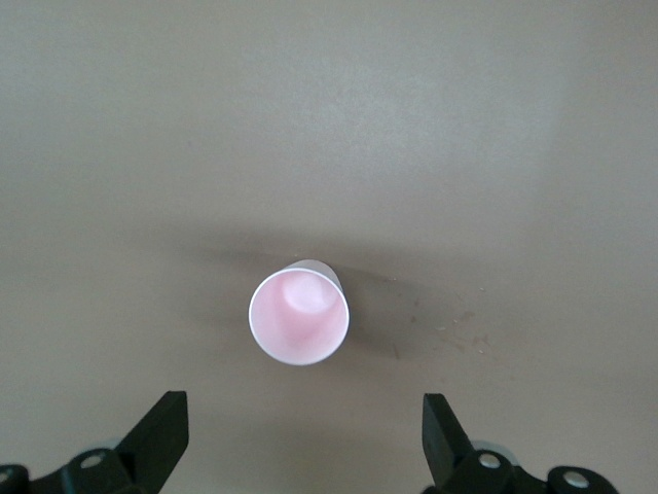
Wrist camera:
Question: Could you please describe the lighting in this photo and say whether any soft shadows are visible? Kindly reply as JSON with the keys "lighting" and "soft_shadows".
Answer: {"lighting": "soft and slightly dim", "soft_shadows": true}

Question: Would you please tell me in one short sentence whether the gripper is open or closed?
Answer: The gripper is open, with its two jaws wide apart.

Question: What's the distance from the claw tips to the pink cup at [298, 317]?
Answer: 21.5 cm

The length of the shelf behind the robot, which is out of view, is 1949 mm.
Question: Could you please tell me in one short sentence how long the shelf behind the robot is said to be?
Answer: The shelf behind the robot is said to be 1949 mm long.

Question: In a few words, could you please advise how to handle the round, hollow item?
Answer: Grip its sides gently, without squeezing.

